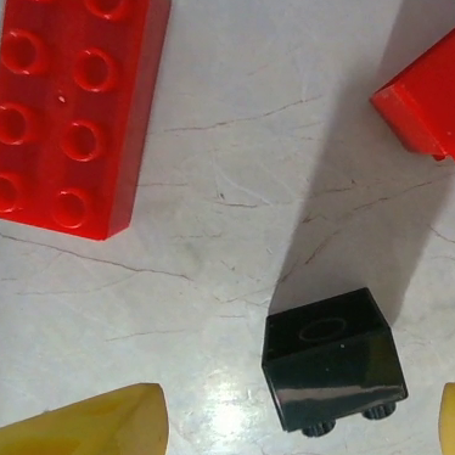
The camera is staying still. Which way should the flat red brick at column 68, row 86 move so it's centred from side to side in the photo?
right
Does the width of the small black brick at column 332, row 357 fall short of 1.9 inches? Reply YES or NO.
YES.
Determine whether the small black brick at column 332, row 357 must move left or right to become horizontally centred in the image.
left
